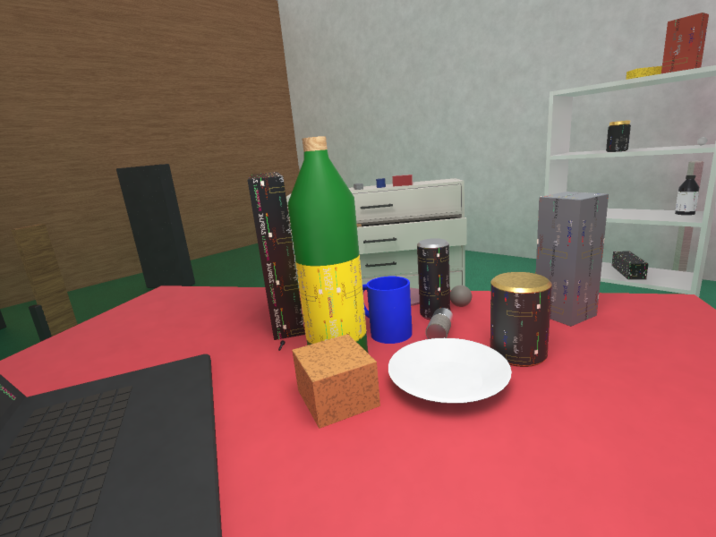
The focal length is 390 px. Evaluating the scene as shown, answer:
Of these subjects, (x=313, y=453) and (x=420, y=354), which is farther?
(x=420, y=354)

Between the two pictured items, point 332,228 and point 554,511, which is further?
point 332,228

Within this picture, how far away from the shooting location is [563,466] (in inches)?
14.00

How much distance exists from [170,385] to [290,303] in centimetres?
20.8

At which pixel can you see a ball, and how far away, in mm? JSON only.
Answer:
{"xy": [460, 295], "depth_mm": 696}

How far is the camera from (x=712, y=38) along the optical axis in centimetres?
201.3

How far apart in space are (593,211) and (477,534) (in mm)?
469

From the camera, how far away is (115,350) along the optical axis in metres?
0.67

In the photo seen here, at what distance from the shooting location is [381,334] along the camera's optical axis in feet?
1.99

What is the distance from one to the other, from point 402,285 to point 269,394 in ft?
0.87

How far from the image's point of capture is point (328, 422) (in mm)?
436

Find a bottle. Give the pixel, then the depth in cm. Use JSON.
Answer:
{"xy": [327, 249], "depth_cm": 48.9}

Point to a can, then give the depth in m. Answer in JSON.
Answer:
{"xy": [520, 317], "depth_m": 0.491}

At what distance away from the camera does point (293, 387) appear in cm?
51.6

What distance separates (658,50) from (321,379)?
2784 millimetres

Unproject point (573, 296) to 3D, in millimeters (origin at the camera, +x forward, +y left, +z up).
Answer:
(593, -327, -43)

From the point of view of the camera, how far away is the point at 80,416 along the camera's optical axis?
1.550 feet

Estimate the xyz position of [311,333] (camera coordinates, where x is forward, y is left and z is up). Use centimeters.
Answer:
(53.7, 6.5, -8.9)

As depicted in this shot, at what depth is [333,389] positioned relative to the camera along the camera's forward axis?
1.406ft

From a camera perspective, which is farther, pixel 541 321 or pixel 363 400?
pixel 541 321

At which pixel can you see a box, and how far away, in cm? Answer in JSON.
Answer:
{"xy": [572, 252], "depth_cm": 57.9}
